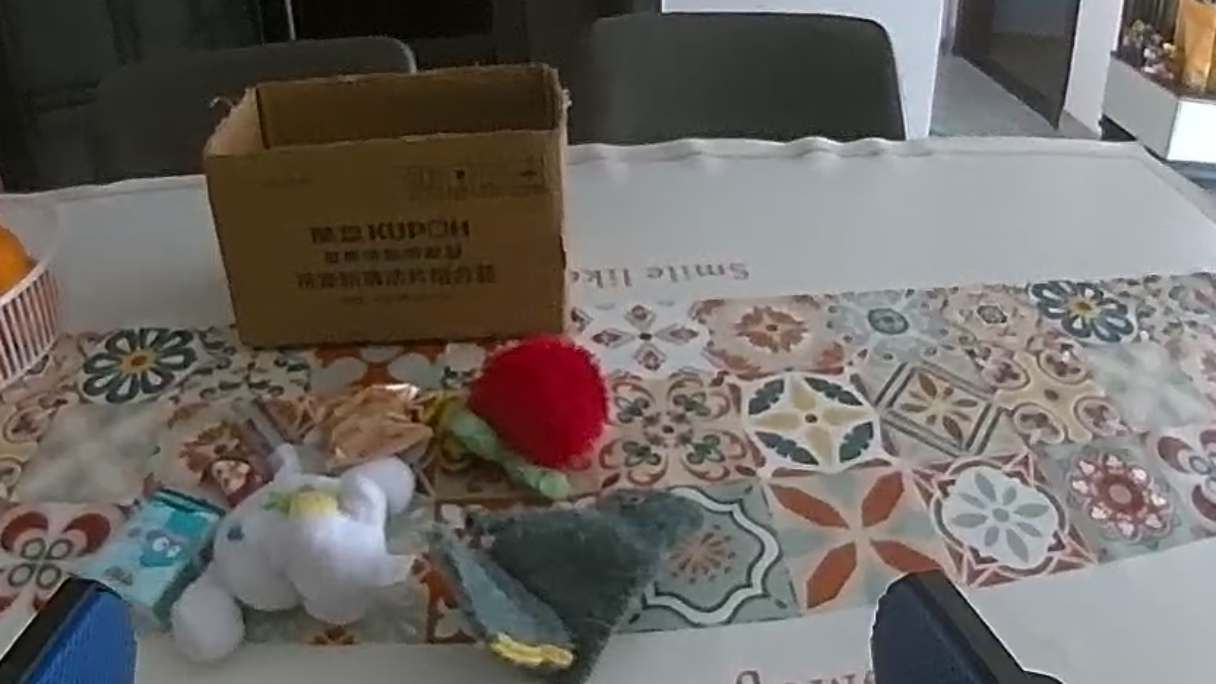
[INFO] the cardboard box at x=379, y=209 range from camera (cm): 56.1
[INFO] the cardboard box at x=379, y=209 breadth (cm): 22.5
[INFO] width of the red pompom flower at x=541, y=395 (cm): 7.5
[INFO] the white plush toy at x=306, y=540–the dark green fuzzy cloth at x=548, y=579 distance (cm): 11.3
